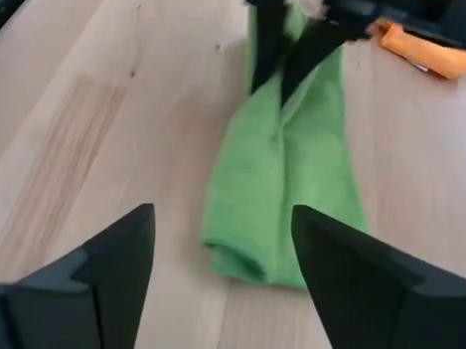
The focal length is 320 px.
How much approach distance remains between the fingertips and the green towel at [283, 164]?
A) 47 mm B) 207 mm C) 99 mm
C)
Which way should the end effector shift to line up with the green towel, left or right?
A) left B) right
B)
